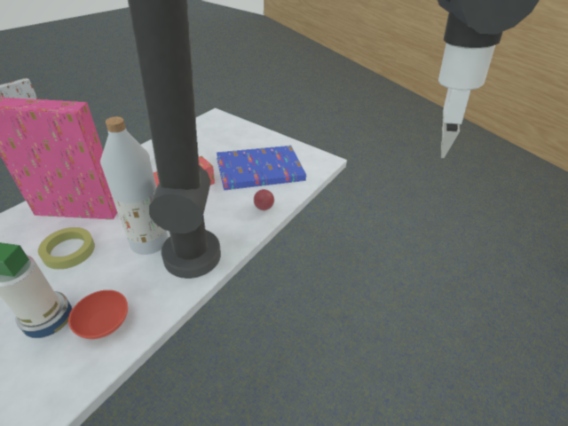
range to the can @ x=29, y=295 - 58 cm
depth to the bowl @ x=98, y=314 - 68 cm
the bottle @ x=131, y=187 distance from lens - 68 cm
distance from the bottle @ x=131, y=187 to the bowl @ x=98, y=314 - 25 cm
farther from lens, the point at x=236, y=133 or the point at x=221, y=188 - the point at x=236, y=133
